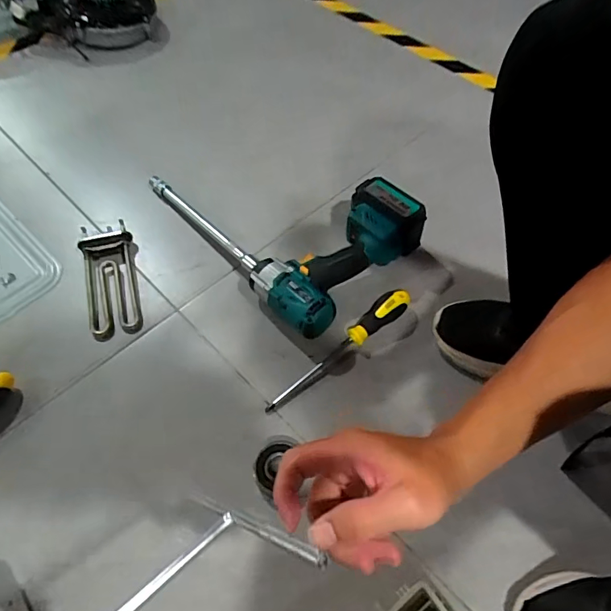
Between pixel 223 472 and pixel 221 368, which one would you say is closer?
pixel 223 472

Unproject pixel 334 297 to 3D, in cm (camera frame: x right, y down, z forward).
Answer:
(4.0, -1.1, 63.4)

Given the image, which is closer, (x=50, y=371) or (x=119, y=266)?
(x=50, y=371)

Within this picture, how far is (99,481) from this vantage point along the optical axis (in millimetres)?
506

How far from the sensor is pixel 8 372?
0.55 m

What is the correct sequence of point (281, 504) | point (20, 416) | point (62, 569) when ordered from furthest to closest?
1. point (20, 416)
2. point (62, 569)
3. point (281, 504)

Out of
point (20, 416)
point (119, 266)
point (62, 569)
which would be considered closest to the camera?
point (62, 569)

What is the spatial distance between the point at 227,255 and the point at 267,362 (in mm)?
181

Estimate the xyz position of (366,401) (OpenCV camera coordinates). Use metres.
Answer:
(0.076, 0.120, 0.572)

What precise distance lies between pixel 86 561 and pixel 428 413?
412 millimetres

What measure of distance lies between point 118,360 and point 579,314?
51.6 centimetres

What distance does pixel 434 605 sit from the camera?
0.45 m

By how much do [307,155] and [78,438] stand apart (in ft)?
2.15

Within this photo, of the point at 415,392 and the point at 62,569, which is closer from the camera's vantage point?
the point at 62,569

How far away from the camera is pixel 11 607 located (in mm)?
410

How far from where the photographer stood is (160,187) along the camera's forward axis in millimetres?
722

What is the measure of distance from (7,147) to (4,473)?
1.856 ft

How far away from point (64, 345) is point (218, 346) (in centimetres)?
20.4

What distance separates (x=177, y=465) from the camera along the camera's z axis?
0.51 m

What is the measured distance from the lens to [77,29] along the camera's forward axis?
34.80 inches

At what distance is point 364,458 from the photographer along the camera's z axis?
0.888 ft

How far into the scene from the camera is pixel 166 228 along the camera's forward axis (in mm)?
709

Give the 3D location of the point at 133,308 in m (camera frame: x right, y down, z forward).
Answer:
(-0.236, 0.004, 0.625)
